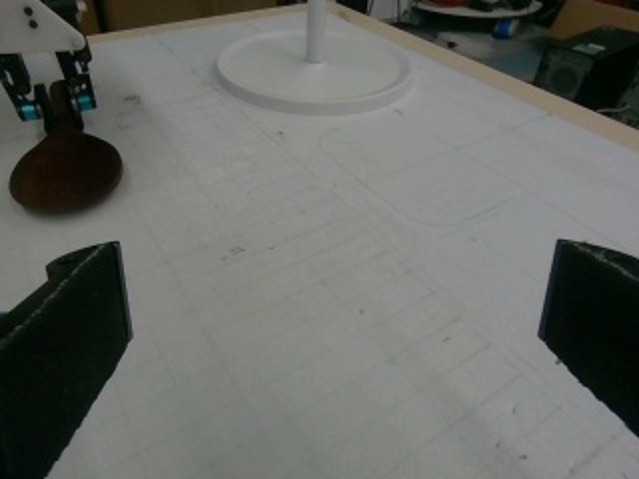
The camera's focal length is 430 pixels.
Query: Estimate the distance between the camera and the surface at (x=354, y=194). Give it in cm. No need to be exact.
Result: 31 cm
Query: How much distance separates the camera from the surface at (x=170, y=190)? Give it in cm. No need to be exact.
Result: 30 cm
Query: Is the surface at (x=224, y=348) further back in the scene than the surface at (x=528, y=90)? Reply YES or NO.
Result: NO
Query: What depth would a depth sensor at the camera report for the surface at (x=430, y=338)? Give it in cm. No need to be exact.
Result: 22 cm
